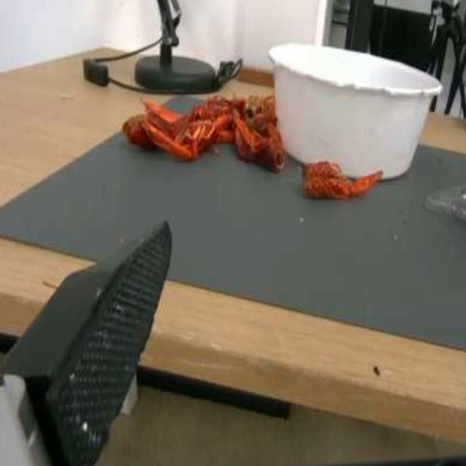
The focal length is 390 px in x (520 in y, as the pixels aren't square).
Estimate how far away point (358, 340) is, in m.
0.257
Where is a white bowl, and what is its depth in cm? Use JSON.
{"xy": [351, 107], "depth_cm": 42.2}
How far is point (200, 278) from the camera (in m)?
0.284
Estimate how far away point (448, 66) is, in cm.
242.5
